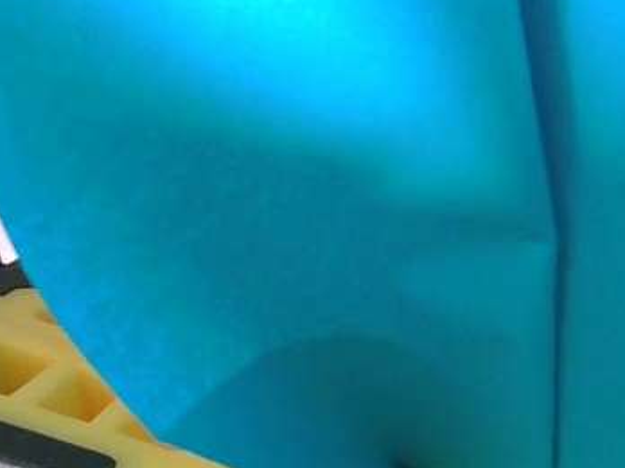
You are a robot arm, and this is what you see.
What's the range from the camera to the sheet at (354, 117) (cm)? 6.3 cm
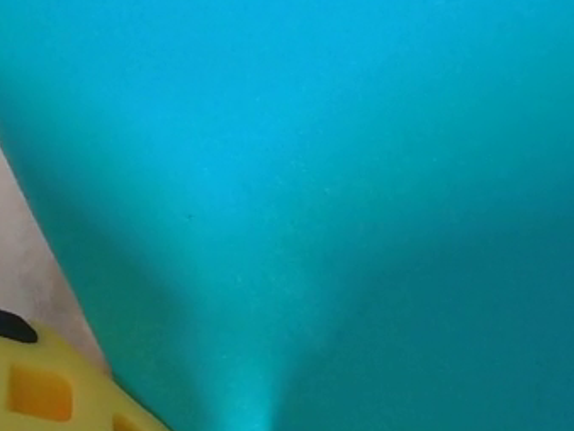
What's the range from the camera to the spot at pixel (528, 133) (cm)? 5.6 cm
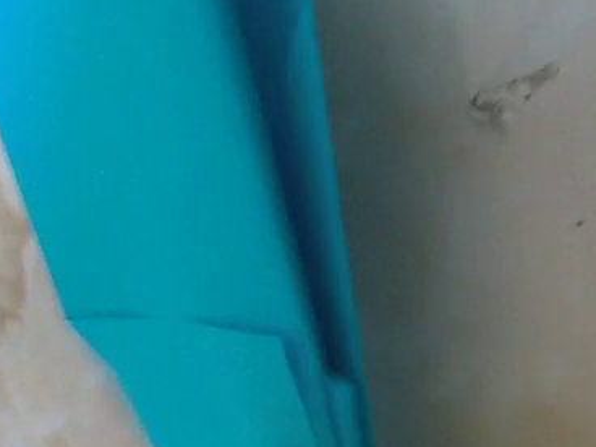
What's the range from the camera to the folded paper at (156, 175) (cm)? 11.2 cm
